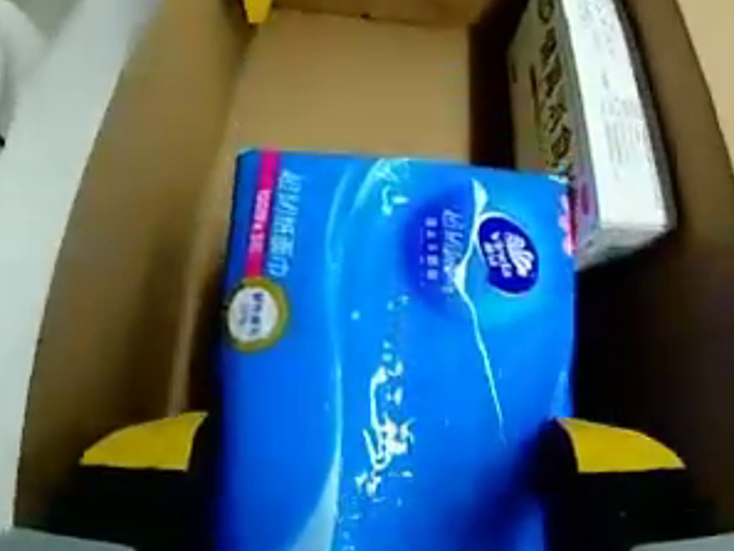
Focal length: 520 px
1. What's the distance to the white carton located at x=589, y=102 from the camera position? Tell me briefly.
Maybe 142 mm.
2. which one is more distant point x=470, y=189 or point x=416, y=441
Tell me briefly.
Point x=470, y=189.
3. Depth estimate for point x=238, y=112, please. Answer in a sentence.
I'd estimate 205 mm.
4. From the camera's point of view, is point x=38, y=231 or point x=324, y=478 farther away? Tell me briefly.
Farther: point x=38, y=231
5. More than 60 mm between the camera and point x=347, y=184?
Yep.
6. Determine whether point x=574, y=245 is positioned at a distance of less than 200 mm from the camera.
Yep.
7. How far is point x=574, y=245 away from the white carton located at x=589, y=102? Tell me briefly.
About 44 mm.
